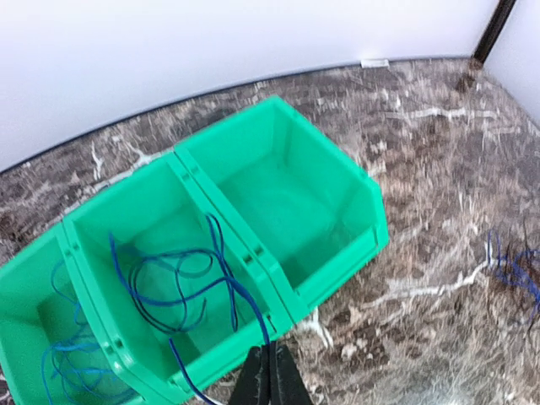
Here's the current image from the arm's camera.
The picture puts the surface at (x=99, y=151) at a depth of three hundred fifty-two millimetres.
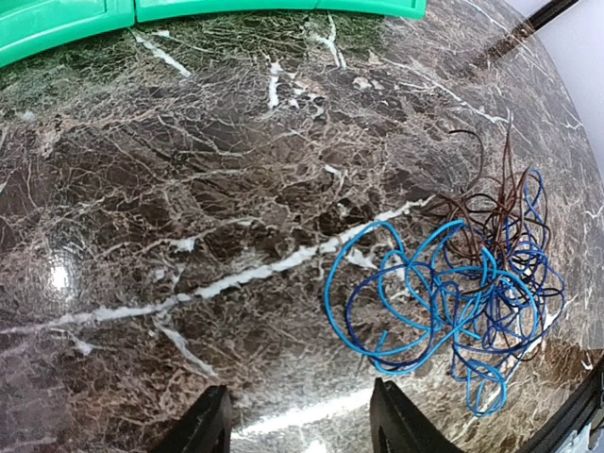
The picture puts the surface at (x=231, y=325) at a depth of one hundred forty-nine millimetres.
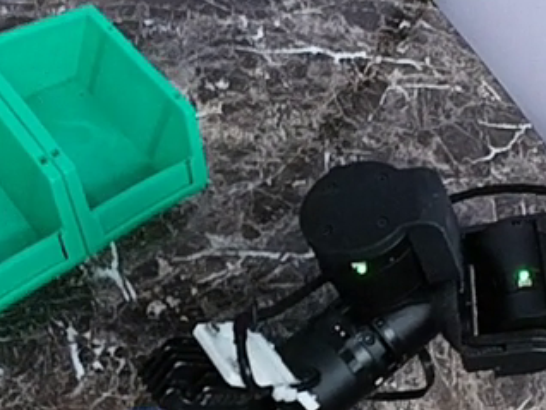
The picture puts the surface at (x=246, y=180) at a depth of five hundred twenty-eight millimetres.
